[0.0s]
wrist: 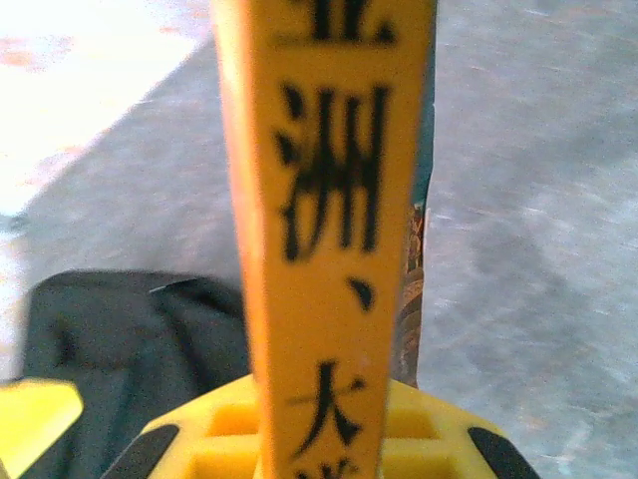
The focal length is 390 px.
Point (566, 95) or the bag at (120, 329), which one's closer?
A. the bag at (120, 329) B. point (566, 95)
B.
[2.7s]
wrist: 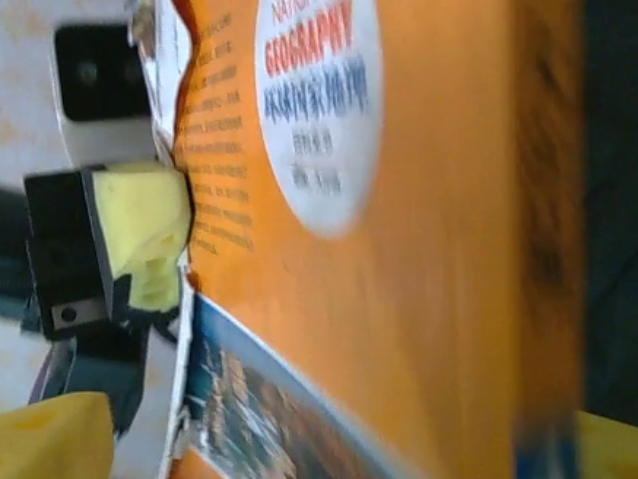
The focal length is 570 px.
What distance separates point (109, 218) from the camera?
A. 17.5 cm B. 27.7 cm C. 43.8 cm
A.
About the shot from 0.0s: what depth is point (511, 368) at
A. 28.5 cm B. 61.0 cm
A.
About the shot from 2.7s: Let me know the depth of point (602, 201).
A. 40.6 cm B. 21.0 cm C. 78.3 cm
A.
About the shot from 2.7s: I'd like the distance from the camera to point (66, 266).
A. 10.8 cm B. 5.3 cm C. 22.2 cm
C.
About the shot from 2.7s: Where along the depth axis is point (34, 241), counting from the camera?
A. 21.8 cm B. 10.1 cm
A.
